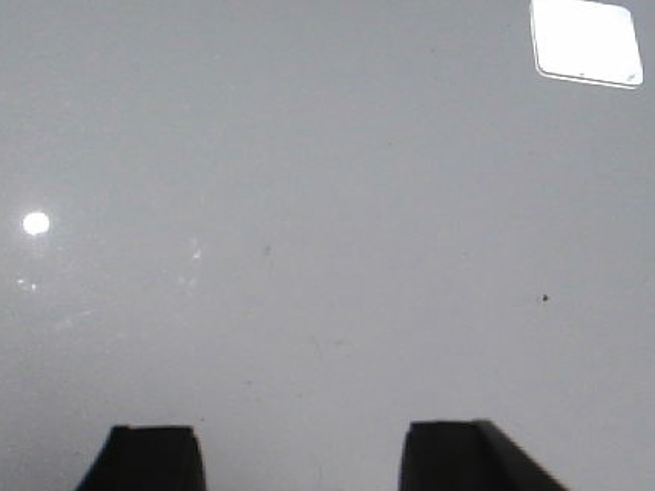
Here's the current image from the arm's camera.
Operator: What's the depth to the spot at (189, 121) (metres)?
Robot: about 0.433 metres
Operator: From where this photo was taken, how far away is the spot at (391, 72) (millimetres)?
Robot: about 479 millimetres
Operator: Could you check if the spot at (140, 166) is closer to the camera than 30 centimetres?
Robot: no
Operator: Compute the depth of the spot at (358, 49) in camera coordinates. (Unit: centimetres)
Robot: about 48.4 centimetres
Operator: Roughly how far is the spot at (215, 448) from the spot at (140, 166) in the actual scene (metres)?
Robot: about 0.162 metres
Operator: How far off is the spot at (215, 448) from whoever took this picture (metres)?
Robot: about 0.341 metres
